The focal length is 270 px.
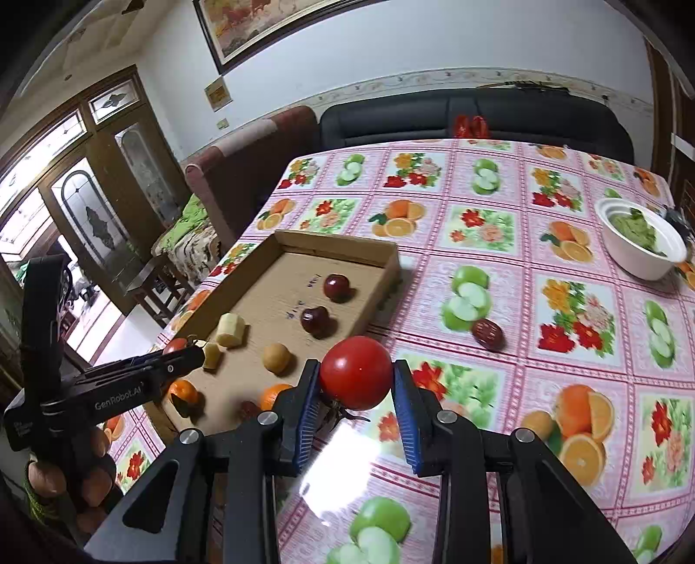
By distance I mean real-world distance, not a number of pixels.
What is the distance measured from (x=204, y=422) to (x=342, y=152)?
0.527m

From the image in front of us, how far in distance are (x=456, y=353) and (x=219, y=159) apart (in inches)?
54.04

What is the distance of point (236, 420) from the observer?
0.219 meters

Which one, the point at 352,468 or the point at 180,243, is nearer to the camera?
the point at 352,468

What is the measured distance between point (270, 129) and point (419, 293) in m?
1.527

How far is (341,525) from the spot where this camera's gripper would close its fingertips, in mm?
129

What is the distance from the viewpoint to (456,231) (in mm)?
323

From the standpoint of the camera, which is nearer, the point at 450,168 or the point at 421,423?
the point at 421,423

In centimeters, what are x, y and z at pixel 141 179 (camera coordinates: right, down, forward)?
(-238.5, -133.9, 205.5)

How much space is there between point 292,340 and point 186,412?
0.144 meters

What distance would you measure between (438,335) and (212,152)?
137.4 cm

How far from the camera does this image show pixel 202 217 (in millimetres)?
1916

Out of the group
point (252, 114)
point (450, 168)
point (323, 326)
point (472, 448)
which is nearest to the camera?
point (472, 448)

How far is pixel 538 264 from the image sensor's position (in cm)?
25.0

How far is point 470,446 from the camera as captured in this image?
62 millimetres

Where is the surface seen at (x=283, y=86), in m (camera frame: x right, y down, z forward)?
(-0.533, -1.586, 1.481)

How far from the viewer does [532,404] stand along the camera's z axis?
0.540 feet

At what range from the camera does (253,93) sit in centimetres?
158.3

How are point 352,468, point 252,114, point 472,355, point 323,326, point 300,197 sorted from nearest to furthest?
point 352,468
point 472,355
point 323,326
point 300,197
point 252,114

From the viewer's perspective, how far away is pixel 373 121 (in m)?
1.265

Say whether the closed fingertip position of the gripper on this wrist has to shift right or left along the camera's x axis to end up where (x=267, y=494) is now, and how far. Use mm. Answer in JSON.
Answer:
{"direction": "left", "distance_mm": 22}

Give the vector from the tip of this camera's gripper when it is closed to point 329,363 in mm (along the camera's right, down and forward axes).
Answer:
(-11, -9, -20)

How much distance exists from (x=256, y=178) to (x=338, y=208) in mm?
1154

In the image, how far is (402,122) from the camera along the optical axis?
1.196 metres

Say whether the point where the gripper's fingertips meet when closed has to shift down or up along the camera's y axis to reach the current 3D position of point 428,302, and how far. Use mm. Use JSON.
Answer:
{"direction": "up", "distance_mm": 33}

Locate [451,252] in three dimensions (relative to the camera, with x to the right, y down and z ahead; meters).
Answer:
(0.115, -0.055, 0.301)

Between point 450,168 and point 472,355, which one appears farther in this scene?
point 450,168
